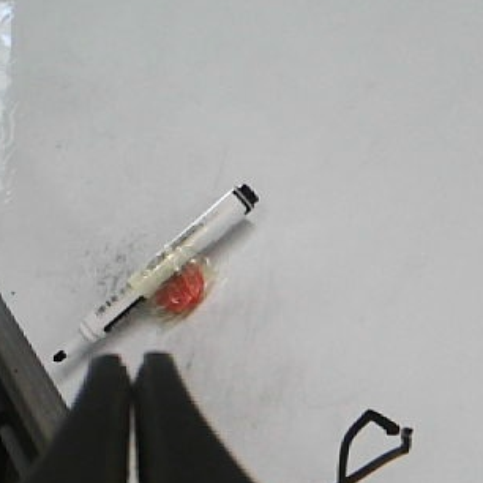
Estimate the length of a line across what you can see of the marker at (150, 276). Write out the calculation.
Real span ≈ 12.2 cm
Opposite edges: (82, 334), (251, 191)
Apparent span = √((251 - 82)² + (334 - 191)²) = 221 px
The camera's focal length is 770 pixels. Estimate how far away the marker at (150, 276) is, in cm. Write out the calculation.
Distance from the camera = focal length · real span / apparent span = 770 · 12.2 / 221 = 42.5 cm
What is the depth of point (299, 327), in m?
0.37
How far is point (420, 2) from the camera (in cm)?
45.5
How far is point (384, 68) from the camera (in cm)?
43.9
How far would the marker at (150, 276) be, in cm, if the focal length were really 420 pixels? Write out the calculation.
Distance from the camera = focal length · real span / apparent span = 420 · 12.2 / 221 = 23.2 cm
